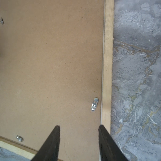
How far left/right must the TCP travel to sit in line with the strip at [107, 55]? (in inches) right: 2.0 inches
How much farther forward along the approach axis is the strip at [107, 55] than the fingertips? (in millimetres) 94 millimetres
